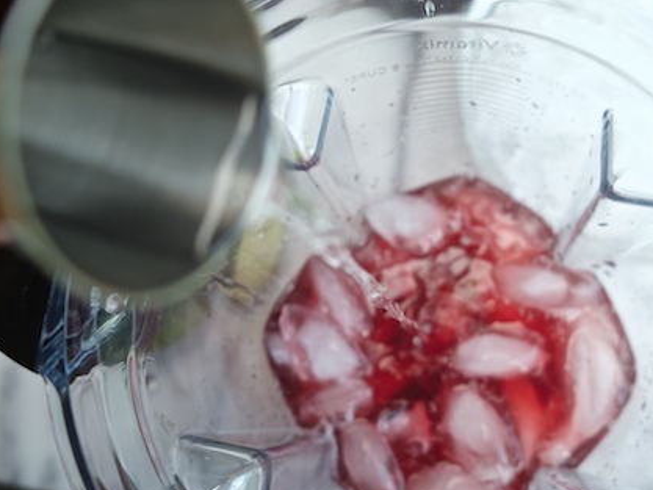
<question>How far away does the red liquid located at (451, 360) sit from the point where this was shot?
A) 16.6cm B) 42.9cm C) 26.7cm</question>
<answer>B</answer>
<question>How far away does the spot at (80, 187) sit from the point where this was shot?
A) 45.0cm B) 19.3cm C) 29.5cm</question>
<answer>C</answer>
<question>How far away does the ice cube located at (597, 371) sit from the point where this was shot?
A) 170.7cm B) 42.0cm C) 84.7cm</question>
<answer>B</answer>
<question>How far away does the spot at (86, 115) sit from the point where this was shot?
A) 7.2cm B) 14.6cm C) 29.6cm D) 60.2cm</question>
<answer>C</answer>
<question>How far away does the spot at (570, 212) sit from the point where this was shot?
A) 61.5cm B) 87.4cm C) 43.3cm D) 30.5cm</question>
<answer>C</answer>
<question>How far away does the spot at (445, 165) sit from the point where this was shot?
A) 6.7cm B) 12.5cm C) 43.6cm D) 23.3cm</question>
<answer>C</answer>
